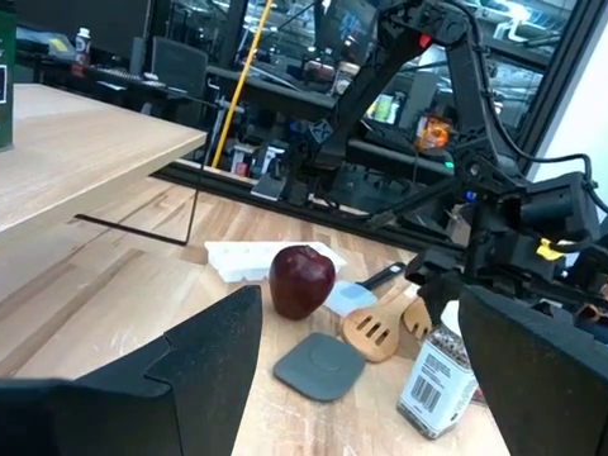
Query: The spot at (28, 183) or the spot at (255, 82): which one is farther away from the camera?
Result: The spot at (255, 82)
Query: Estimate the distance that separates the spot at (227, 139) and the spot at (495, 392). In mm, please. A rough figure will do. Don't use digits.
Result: One thousand two hundred twenty-two millimetres
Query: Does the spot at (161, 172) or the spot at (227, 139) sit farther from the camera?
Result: The spot at (227, 139)
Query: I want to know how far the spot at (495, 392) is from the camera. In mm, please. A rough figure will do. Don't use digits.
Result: Eighty-five millimetres
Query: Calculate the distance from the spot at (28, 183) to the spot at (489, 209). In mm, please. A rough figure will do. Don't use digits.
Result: Four hundred thirty-five millimetres
